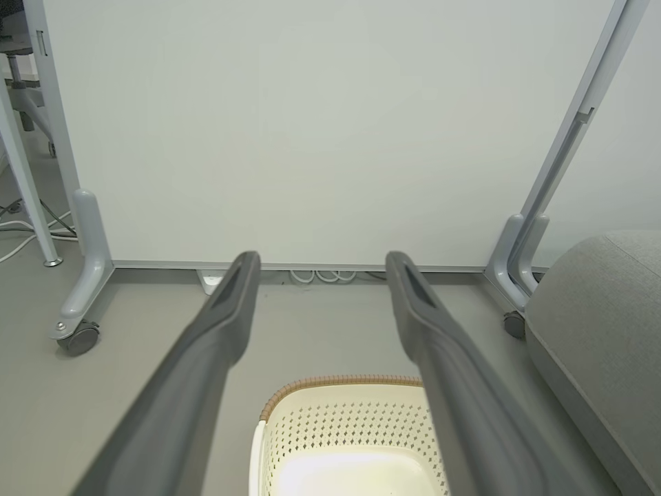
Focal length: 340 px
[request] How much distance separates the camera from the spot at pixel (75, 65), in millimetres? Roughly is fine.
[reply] About 511mm
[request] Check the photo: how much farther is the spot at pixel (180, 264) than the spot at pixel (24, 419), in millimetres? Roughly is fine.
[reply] About 247mm
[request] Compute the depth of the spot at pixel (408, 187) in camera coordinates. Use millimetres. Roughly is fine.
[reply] About 724mm
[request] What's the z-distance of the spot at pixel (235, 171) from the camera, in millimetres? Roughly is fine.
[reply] About 646mm
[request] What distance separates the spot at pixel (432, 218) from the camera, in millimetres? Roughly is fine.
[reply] About 779mm
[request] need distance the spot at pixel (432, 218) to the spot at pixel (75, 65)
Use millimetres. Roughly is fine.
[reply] About 730mm
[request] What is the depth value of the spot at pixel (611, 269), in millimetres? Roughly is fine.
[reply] About 514mm
